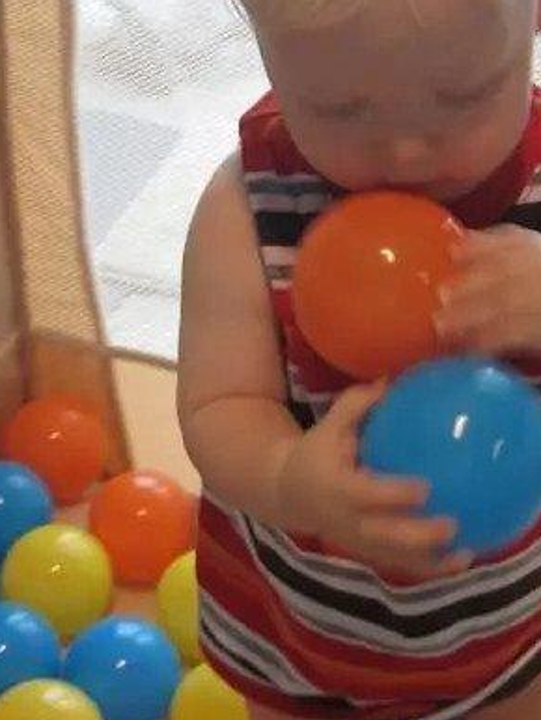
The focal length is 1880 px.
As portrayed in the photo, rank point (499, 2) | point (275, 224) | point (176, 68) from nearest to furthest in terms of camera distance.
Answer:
point (499, 2)
point (275, 224)
point (176, 68)

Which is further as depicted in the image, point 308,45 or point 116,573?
point 116,573

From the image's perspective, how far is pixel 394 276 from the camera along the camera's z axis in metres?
0.67

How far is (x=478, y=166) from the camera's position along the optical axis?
702mm

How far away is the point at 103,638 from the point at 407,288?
0.55m

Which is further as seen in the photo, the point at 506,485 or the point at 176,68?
the point at 176,68

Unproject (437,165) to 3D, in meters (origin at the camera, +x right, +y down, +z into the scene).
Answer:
(0.06, -0.07, 0.69)

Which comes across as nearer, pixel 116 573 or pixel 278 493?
pixel 278 493

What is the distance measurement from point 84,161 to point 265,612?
0.44 m

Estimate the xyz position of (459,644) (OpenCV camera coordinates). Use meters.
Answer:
(0.08, 0.13, 0.83)

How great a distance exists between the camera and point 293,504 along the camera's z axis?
2.34 ft

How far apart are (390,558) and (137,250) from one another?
59cm

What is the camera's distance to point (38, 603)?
3.96ft

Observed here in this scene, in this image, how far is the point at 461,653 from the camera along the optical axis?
32.9 inches

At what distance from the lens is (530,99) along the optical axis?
0.74 m

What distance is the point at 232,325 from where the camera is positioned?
2.54ft

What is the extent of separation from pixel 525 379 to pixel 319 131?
15 centimetres

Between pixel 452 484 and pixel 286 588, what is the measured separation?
19 centimetres

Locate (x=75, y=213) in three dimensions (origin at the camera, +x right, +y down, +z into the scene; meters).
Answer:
(-0.13, -0.10, 1.23)

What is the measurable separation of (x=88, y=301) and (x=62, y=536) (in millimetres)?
163

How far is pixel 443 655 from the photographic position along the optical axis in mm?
834

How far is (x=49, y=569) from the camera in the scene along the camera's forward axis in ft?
3.97

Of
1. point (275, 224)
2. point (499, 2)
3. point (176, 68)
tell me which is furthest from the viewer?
point (176, 68)
